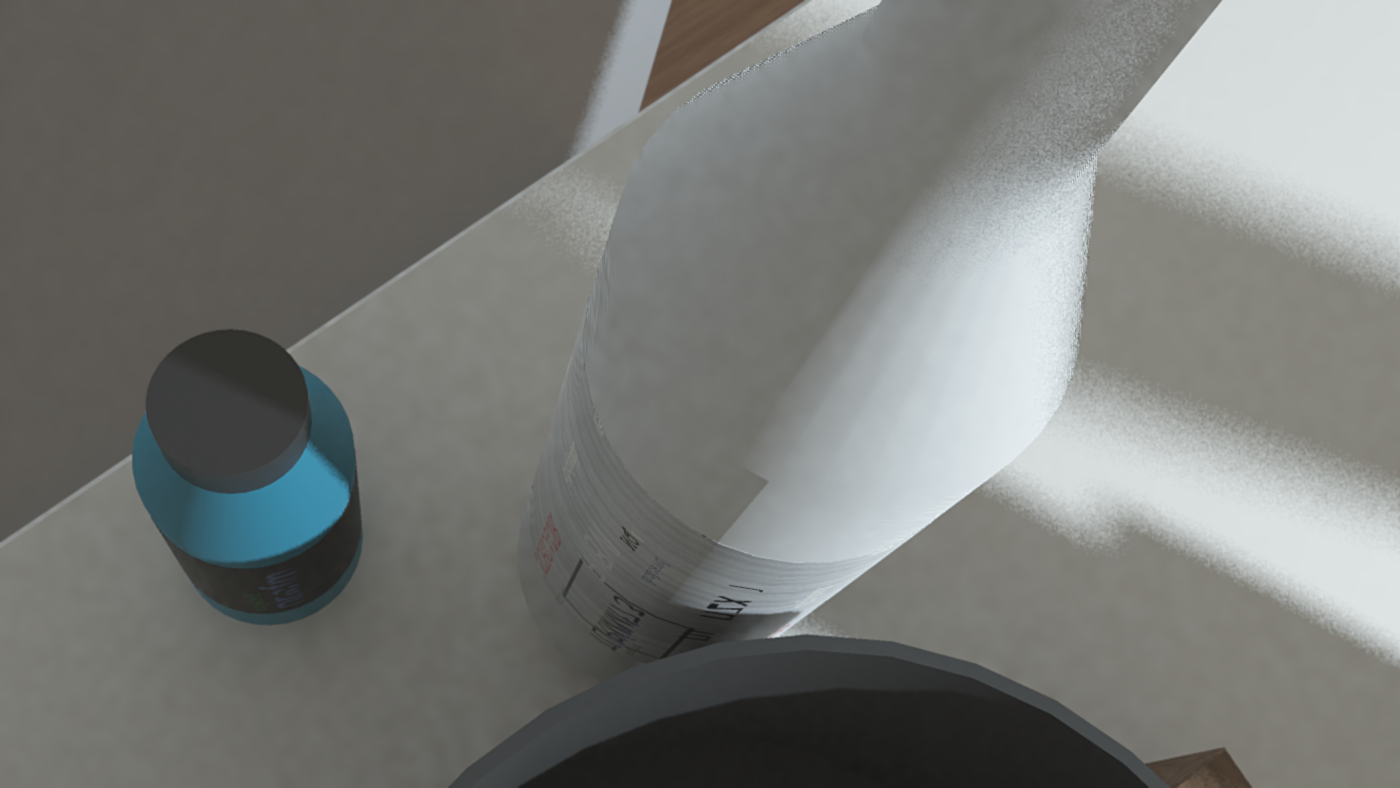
The z-distance from the camera to the spot at 768,597 is 26.4 cm.
Between the spot at 797,756 and the bottle at 250,477, the one that comes first in depth is the bottle at 250,477.
The z-distance from the camera to the spot at 629,286 is 20.6 cm.
Between the spot at 1015,420 and the spot at 568,257, the object deeper in the scene is the spot at 568,257.
The segment joining the bottle at 250,477 and the spot at 797,756 has a length of 17.2 cm.
From the viewpoint of this photo, the spot at 165,486 is 28.4 cm away.
